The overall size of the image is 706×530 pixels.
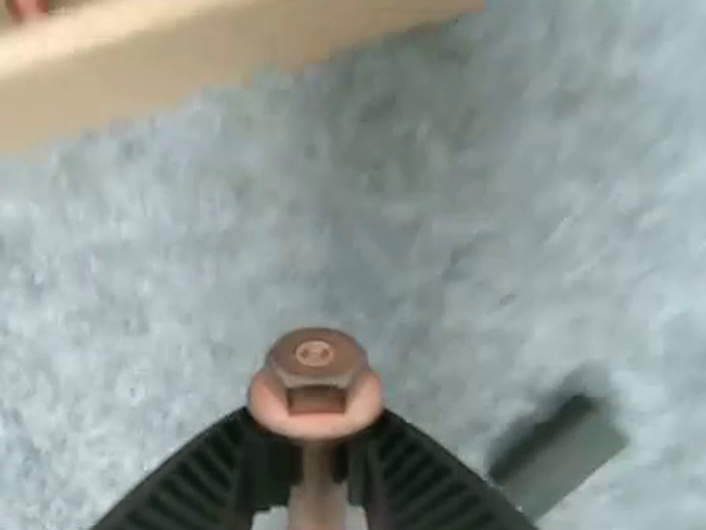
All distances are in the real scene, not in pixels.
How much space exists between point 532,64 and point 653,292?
69 millimetres

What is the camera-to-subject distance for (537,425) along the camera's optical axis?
7.77 inches

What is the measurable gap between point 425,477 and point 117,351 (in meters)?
0.109

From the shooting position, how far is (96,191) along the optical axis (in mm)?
182

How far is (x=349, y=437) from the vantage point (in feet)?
0.383

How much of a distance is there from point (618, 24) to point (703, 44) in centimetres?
2.3

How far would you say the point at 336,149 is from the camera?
7.31 inches

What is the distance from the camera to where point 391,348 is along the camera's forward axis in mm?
192

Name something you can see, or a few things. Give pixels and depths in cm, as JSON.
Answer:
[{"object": "copper bolt", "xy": [311, 393], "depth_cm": 11.4}]

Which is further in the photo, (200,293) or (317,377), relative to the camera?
(200,293)

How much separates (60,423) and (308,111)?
103 mm

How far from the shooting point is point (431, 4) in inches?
6.22

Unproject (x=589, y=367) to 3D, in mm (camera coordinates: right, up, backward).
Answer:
(65, -28, -197)

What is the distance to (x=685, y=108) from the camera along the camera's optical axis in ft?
0.631

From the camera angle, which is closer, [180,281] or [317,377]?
[317,377]

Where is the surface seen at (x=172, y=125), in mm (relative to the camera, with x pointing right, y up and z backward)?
(-45, 35, -182)

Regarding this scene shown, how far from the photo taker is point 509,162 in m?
0.190
